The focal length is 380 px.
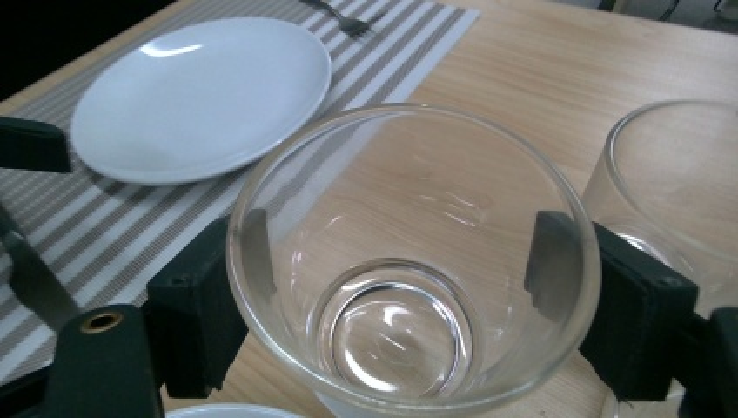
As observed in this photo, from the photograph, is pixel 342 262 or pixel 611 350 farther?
pixel 342 262

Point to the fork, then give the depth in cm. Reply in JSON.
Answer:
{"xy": [352, 25], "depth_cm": 36.1}

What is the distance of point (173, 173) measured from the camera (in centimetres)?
24.2

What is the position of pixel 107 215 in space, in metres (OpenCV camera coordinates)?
(-0.173, 0.004, 0.249)

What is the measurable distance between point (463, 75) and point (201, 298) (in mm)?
287

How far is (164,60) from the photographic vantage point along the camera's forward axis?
13.34 inches

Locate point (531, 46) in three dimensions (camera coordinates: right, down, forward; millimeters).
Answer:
(138, -137, 316)

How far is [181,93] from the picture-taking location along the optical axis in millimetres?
316

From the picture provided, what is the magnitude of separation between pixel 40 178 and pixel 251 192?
0.290 m

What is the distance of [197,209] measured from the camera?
0.244 metres

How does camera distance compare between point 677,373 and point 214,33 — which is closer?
point 677,373

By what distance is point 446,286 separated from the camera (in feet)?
0.409

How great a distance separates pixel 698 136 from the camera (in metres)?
0.146

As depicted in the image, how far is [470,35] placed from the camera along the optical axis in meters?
0.333

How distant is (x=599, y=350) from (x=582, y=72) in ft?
0.919

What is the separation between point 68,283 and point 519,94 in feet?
1.056

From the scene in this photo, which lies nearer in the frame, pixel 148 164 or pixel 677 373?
pixel 677 373

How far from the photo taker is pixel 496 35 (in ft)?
1.082

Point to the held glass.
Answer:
(409,262)
